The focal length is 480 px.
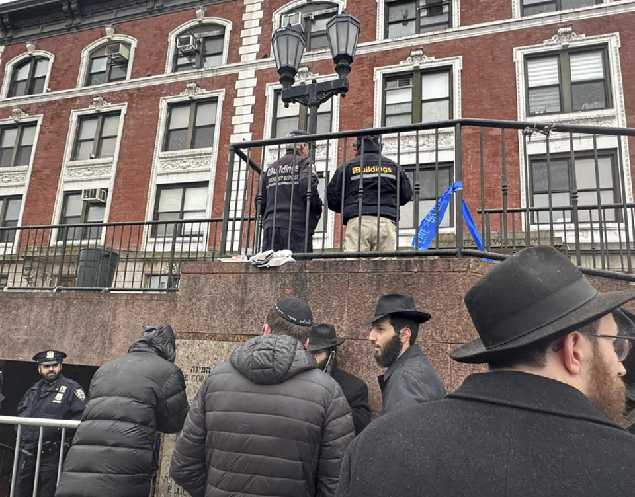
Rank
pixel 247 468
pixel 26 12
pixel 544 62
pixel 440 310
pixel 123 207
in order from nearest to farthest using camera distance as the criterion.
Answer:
pixel 247 468 < pixel 440 310 < pixel 544 62 < pixel 123 207 < pixel 26 12

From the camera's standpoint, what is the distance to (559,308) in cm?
133

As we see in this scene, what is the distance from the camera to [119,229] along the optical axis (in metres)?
19.2

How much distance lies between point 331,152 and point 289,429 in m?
16.4

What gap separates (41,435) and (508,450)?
3988mm

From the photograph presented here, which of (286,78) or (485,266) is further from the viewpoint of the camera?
(286,78)

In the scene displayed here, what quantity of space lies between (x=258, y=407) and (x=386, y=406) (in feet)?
2.63

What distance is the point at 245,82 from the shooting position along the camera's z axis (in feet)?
63.6

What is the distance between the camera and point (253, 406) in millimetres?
2527

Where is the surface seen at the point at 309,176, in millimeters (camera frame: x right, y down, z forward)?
(-78, -731, 4859)

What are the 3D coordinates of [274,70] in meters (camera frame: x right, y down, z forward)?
(-1.72, -7.09, 18.97)

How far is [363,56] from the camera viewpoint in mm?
18297

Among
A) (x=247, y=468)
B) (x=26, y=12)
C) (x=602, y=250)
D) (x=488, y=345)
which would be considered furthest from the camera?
(x=26, y=12)

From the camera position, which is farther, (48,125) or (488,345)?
(48,125)

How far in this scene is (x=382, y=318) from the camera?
3455mm

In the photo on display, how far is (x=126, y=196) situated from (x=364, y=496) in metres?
20.3

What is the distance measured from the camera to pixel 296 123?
18.6 m

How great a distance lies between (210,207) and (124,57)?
864 cm

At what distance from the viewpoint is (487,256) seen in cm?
403

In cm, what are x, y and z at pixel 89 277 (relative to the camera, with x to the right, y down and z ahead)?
(-457, 59, 957)

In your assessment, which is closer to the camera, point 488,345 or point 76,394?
point 488,345

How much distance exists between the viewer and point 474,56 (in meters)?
16.9

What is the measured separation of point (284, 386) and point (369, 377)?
1.58 metres
